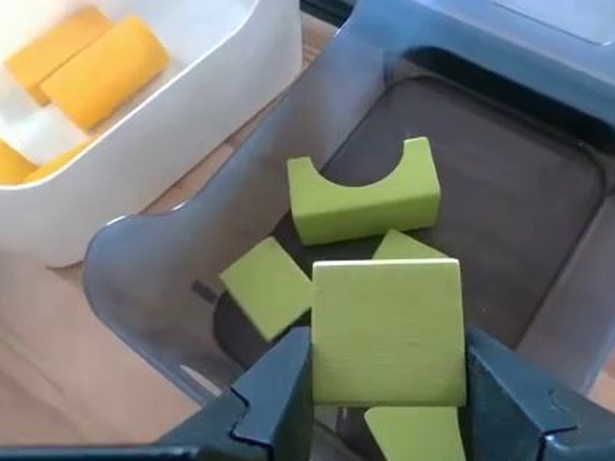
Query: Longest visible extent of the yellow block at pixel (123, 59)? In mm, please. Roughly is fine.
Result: 61 millimeters
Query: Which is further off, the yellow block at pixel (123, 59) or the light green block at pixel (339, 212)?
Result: the yellow block
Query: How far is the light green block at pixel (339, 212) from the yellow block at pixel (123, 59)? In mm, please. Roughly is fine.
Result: 150 millimeters
